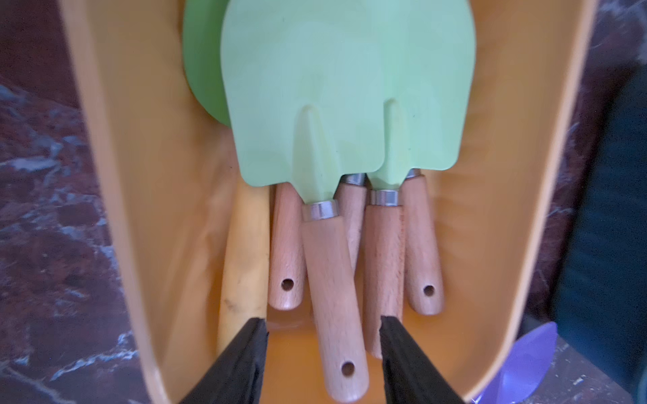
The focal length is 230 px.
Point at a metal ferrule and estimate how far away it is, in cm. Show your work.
Pixel: (385, 197)
Opposite edges: (370, 198), (398, 198)
Size in pixels = 398 - 370 = 28 px
Actual size ~ 1.5 cm
Depth = focal length * actual size / size in pixels = 230 * 1.5 / 28 = 12.3 cm
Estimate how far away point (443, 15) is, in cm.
10.7
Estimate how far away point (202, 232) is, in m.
0.118
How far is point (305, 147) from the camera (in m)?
0.108
